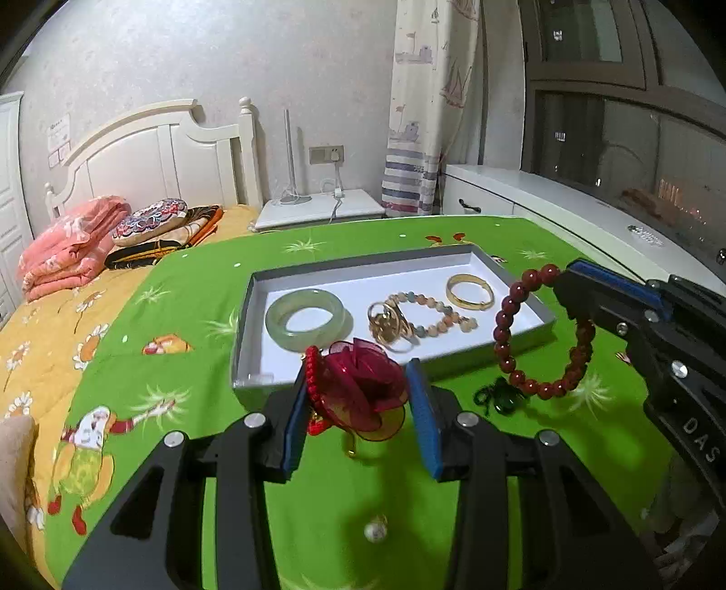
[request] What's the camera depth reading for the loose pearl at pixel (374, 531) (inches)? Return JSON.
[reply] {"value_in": 4.6}
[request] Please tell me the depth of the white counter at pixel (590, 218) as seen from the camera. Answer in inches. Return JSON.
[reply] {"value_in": 16.4}
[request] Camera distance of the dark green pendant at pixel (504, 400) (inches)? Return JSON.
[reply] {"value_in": 7.5}
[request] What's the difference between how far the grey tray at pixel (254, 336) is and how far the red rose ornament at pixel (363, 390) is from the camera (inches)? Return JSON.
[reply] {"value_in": 6.2}
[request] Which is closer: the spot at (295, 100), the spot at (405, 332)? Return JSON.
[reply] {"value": "spot at (405, 332)"}
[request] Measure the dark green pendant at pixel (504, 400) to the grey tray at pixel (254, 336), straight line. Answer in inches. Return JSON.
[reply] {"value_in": 9.1}
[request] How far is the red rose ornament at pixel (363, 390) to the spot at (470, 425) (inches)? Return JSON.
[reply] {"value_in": 1.7}
